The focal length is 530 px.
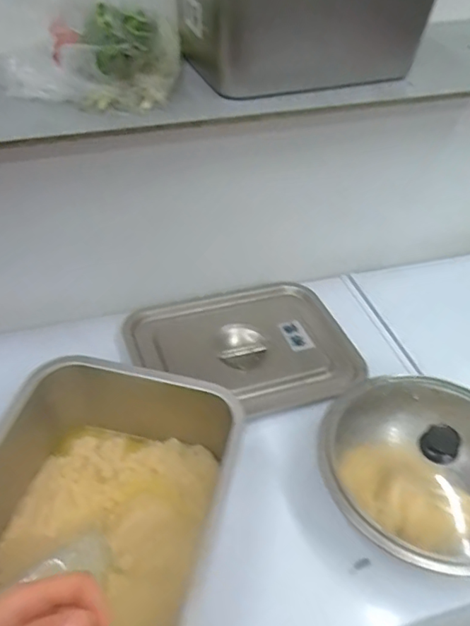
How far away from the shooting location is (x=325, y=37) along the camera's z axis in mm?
745

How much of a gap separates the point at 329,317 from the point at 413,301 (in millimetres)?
223

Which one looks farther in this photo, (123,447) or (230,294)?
(230,294)

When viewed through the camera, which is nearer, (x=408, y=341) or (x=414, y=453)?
(x=414, y=453)

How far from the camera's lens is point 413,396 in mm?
690

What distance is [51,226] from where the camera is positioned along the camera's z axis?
0.880m

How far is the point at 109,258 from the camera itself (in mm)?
1023

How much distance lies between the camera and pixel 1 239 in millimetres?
879

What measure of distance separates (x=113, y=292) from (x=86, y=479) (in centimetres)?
53.6

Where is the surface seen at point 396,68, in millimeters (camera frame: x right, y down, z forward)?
(235, -357, 802)

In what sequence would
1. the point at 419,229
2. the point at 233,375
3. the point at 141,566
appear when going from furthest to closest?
the point at 419,229
the point at 233,375
the point at 141,566

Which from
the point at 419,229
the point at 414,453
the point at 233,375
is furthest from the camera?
the point at 419,229

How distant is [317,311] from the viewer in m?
0.921

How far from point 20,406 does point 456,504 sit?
0.543m

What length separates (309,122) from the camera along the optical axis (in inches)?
34.31

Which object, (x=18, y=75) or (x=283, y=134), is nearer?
(x=18, y=75)

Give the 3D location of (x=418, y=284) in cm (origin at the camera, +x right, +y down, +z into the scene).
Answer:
(36.2, -5.5, 107.8)

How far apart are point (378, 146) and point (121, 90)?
0.492 metres

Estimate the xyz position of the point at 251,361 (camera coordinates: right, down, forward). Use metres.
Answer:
(0.026, 0.078, 0.835)

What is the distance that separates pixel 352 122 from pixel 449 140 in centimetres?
20.0

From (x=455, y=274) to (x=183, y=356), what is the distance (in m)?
0.623

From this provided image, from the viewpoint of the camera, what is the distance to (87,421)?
68.7 cm

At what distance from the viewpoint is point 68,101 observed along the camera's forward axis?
2.130ft
